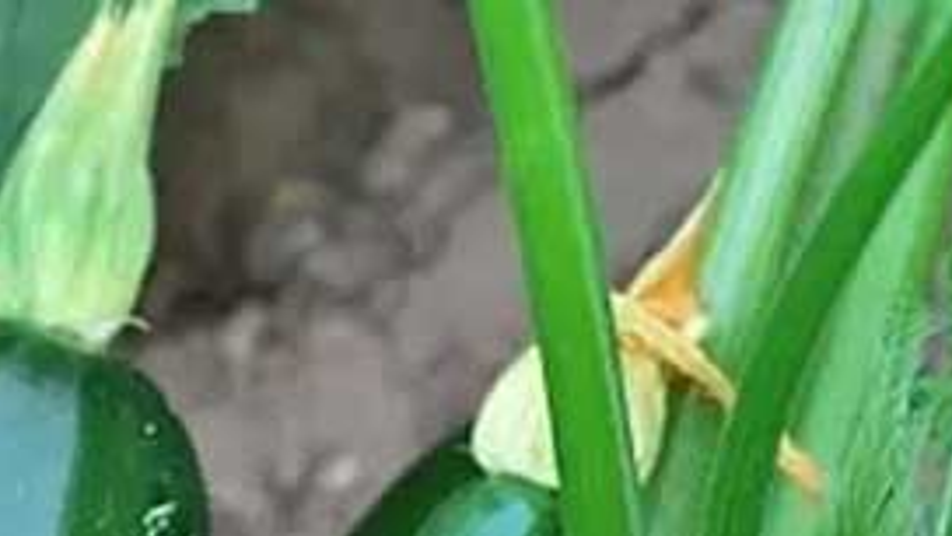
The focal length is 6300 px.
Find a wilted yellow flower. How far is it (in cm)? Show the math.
Location: (642, 373)
Opposite edges: (474, 453), (705, 327)
Span in pixels = √((705 − 474)² + (453 − 327)²) = 263 px
Actual span ≈ 5.0 cm
Distance from the camera = focal length × actual span ÷ span in pixels = 6300 × 5.0 ÷ 263 = 119.8 cm
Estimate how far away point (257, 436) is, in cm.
143.7
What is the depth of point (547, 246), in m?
1.076
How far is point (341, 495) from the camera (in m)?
1.433
